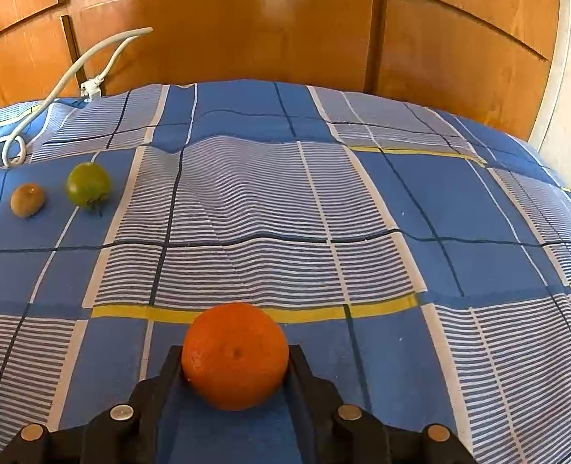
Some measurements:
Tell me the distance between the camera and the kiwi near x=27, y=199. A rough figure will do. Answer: 165 millimetres
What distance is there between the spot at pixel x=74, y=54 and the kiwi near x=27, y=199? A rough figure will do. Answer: 263 millimetres
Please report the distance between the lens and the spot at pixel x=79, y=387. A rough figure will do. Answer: 96 millimetres
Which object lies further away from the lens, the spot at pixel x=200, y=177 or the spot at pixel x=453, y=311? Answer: the spot at pixel x=200, y=177
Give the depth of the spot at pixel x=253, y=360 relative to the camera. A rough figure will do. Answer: 89 millimetres
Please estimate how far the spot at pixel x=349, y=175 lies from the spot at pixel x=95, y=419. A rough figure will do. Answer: 208 millimetres
